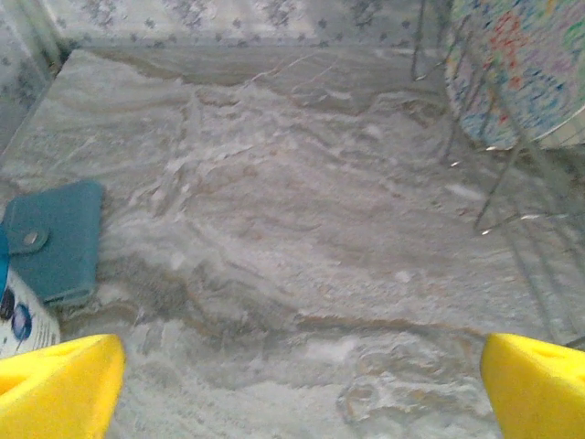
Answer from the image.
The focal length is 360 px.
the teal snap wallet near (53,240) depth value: 0.271 m.
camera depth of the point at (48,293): 0.248 m.
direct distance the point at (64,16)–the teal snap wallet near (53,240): 0.360 m.
